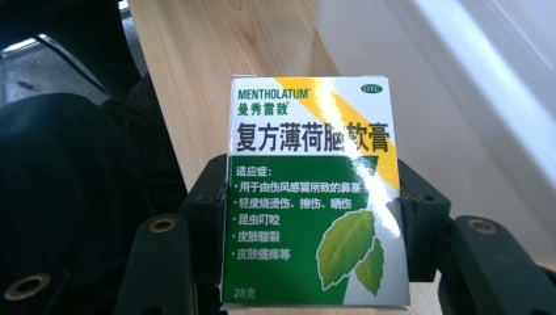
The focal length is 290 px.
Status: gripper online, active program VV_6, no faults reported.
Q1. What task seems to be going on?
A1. A gripper seems to be picking up or holding a small ointment carton.

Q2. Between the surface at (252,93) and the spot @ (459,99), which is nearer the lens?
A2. the surface at (252,93)

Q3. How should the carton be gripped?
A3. Gently by its sides, without crushing it.

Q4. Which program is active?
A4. VV_6

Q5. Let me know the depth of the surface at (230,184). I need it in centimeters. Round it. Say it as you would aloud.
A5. nine centimetres

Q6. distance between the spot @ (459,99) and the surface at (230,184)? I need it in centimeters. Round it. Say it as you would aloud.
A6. twenty-three centimetres

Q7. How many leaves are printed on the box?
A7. There are two leaves printed on it.

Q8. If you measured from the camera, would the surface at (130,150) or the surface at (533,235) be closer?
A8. the surface at (533,235)

